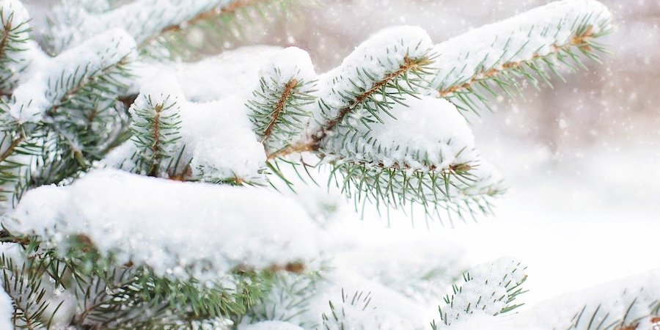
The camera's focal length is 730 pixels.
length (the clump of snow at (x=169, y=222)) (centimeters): 14.5
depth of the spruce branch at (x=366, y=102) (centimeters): 42.8
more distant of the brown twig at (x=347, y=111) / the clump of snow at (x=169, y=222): brown twig
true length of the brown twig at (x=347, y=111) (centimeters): 11.3
